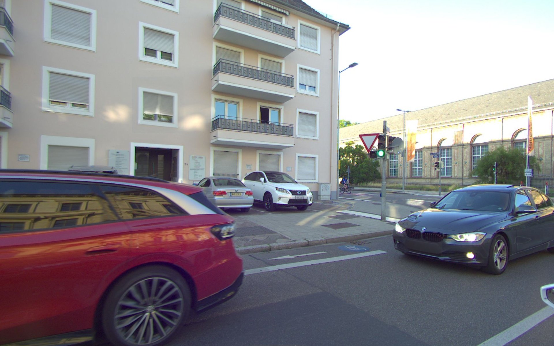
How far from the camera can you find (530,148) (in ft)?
102

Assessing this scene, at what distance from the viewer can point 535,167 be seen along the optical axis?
31.4 meters

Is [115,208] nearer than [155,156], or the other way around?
[115,208]

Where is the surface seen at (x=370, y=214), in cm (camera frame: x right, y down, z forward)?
(371, 153, 1150)

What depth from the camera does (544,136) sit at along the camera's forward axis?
33062 mm

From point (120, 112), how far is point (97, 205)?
38.9 feet

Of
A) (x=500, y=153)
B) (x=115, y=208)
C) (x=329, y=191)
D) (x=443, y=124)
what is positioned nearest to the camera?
(x=115, y=208)

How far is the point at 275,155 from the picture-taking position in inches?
665

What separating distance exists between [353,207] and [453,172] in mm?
36874

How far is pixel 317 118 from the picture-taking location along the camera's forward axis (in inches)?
724

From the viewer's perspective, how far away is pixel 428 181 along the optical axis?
151ft

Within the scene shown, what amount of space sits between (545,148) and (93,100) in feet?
145

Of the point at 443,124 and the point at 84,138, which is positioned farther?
the point at 443,124

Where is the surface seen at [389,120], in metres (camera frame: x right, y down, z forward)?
(22.79, -10.91, 58.73)

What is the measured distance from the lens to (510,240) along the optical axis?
5.11 m

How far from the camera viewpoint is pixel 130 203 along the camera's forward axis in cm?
269

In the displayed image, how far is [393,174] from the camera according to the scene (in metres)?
52.4

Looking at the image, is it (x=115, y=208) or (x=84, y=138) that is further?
(x=84, y=138)

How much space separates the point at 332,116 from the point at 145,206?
17.6m

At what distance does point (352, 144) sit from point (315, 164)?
46273 millimetres

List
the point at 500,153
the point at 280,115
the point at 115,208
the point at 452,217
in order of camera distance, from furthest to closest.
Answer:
1. the point at 500,153
2. the point at 280,115
3. the point at 452,217
4. the point at 115,208

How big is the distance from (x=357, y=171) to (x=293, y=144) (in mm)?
38346

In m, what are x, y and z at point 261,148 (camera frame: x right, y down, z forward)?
(-1.03, -1.49, 16.36)
